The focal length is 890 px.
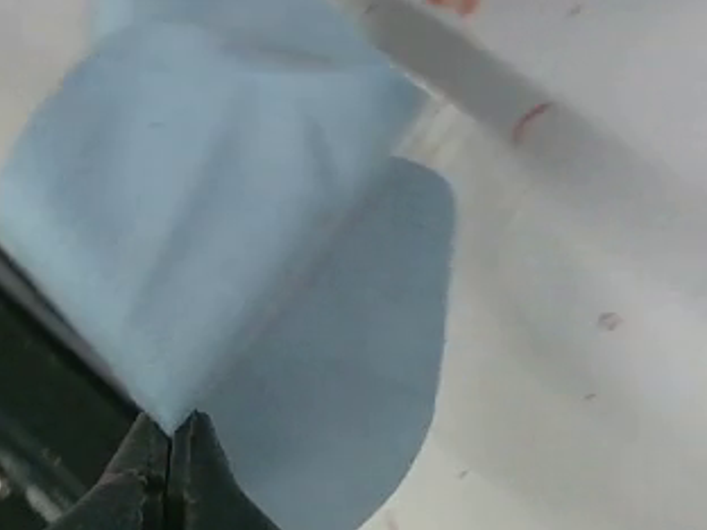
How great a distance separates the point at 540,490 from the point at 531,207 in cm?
7.9

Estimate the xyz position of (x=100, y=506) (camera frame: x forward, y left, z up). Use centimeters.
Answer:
(9.6, 2.8, -2.7)

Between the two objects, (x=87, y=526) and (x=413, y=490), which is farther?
(x=413, y=490)

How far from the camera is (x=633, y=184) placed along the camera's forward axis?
21.2cm

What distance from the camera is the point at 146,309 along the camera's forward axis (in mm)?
135

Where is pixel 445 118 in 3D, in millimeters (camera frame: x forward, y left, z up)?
(225, -22, 35)

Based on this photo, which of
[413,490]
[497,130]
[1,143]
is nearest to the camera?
[497,130]

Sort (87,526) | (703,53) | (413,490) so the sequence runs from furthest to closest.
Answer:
(413,490)
(703,53)
(87,526)

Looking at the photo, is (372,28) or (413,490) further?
(413,490)

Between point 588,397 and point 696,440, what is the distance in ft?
0.09

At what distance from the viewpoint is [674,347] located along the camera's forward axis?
219 millimetres

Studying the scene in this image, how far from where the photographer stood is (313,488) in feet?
0.55

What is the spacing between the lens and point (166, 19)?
158mm

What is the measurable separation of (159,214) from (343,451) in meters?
0.06

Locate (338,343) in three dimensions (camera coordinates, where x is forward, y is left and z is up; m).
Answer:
(0.168, 0.003, -0.015)

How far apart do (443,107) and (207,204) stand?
0.319 feet

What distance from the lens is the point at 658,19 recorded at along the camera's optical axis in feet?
0.65

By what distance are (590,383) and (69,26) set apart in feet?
0.59

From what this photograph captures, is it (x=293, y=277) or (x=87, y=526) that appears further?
(x=293, y=277)

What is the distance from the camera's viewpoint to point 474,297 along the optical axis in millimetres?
236

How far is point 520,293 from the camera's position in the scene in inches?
9.11

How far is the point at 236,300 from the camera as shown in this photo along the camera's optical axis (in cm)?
13.9

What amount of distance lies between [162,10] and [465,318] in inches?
4.65
